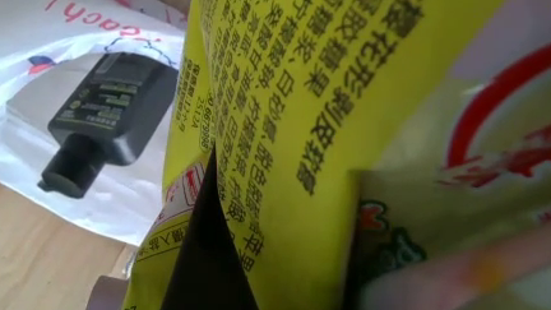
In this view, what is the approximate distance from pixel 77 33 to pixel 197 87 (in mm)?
166

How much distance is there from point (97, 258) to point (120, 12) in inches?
22.63

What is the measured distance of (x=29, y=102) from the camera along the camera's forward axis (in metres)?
0.36

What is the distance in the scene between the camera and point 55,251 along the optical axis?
665 mm

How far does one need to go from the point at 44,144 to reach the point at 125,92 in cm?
13.2

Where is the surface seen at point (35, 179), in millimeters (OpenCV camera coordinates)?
(-217, 22, 358)

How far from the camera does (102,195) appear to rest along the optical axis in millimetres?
389

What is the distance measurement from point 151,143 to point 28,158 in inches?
4.46

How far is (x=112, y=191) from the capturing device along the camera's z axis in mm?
393

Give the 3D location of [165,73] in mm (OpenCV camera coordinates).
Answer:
(-86, -63, 315)

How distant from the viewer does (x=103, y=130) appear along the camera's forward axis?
278mm

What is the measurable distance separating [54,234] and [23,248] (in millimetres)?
50

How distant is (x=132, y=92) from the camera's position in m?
0.30

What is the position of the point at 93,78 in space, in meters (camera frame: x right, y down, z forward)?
(-0.141, -0.059, 0.310)

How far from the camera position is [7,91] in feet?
0.81

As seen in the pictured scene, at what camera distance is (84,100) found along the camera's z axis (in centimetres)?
29.5

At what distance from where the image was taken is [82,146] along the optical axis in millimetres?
277

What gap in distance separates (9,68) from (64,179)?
0.08 m
